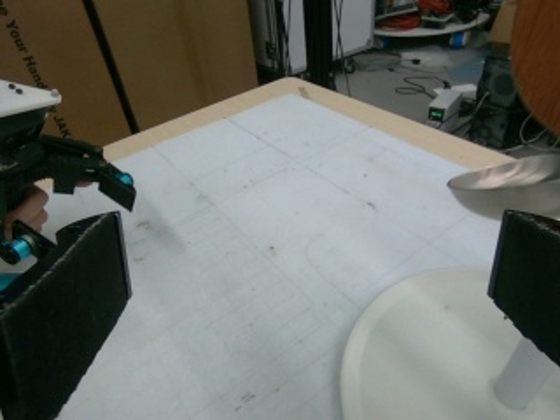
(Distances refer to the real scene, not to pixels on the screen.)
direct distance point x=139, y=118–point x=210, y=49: 0.53 meters
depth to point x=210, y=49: 2.01 meters
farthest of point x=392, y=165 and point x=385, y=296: Point x=392, y=165
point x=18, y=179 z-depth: 0.30 meters
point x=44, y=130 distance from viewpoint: 1.78 meters
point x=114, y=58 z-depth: 1.78 meters
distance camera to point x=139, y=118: 1.98 meters
